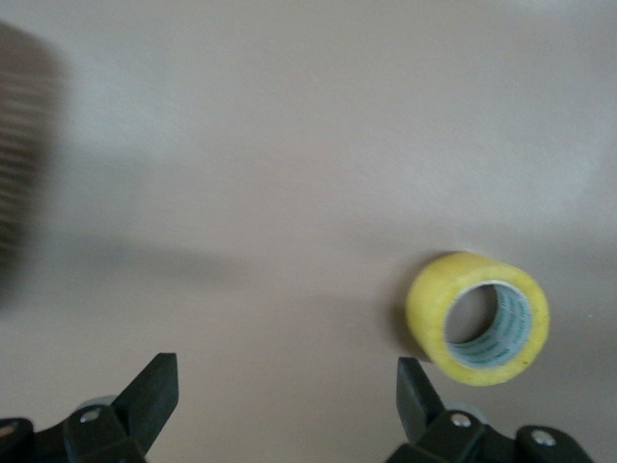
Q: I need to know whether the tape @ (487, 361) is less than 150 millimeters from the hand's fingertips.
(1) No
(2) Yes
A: (1)
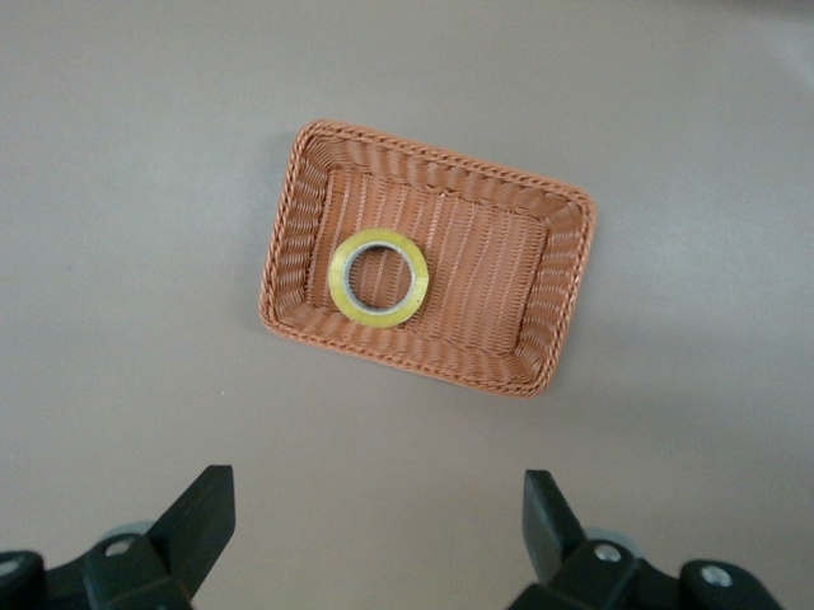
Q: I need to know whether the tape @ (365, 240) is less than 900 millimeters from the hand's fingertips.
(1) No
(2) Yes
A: (2)
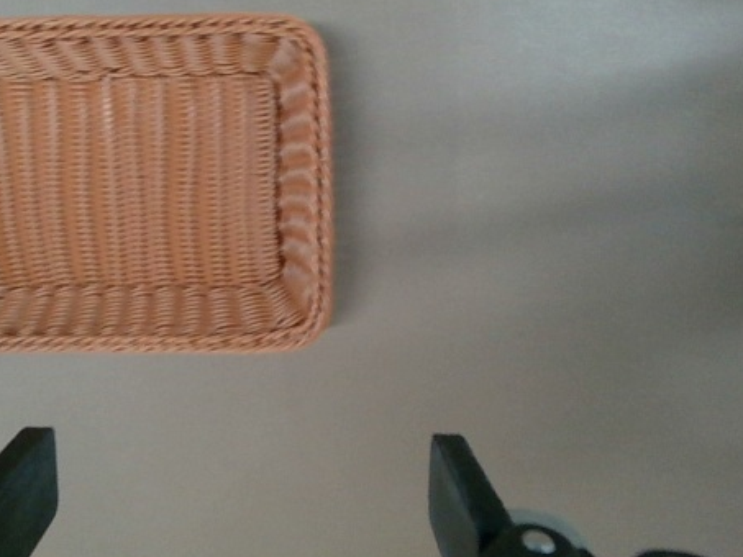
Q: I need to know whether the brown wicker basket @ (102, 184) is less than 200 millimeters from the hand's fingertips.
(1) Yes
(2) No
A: (2)
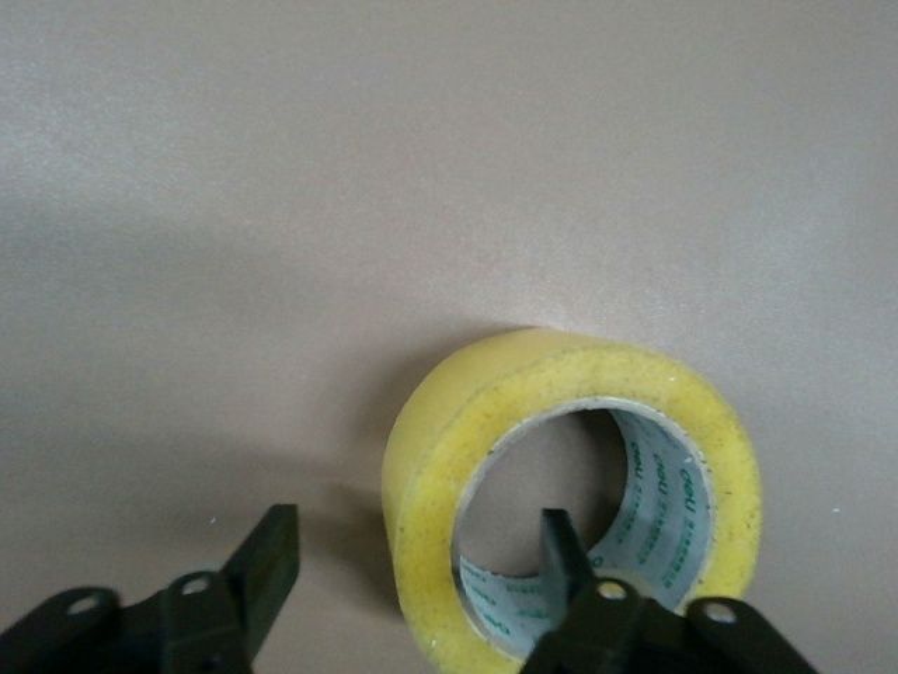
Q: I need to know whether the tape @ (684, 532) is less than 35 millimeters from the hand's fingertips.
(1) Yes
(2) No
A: (2)
